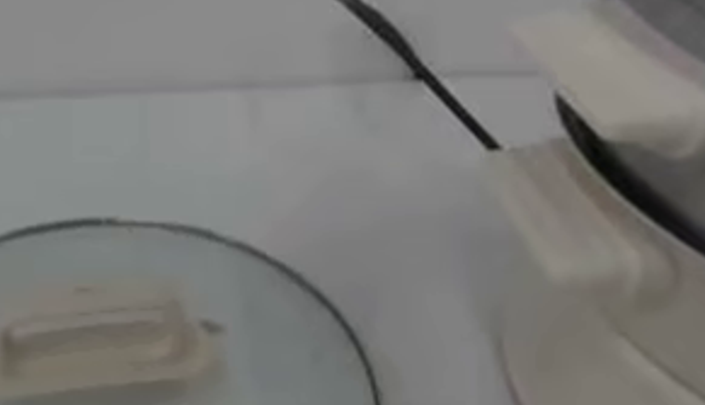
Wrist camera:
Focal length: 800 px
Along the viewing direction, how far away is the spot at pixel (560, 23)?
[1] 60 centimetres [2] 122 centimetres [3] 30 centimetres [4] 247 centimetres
3

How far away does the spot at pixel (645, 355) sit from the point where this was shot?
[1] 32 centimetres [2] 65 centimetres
1

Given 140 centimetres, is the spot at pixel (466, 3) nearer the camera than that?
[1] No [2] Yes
2

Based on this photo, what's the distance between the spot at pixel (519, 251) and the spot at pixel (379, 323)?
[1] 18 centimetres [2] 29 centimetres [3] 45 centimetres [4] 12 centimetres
4

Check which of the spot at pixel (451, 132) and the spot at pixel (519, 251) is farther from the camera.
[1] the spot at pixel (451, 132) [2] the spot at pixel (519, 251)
1

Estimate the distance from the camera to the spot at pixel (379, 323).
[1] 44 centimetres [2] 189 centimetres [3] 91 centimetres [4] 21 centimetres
1

